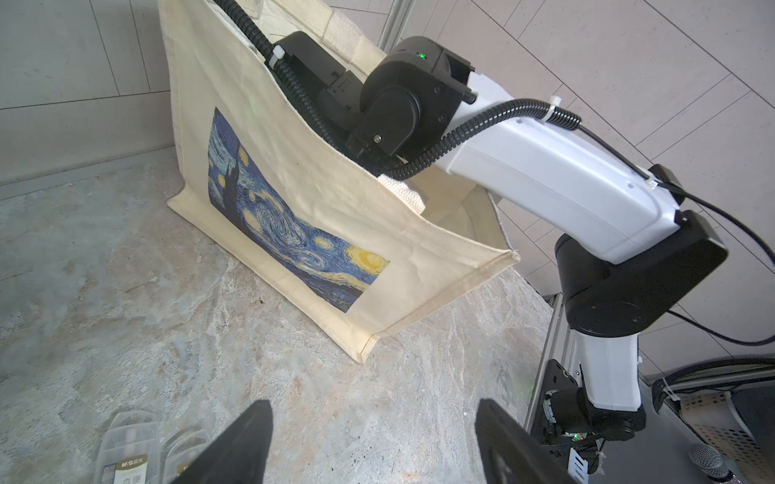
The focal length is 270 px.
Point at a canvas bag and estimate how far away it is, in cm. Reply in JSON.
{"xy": [369, 264], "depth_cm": 27.0}
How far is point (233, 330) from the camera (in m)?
0.344
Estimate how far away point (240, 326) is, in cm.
35.0
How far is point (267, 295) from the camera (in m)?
0.385
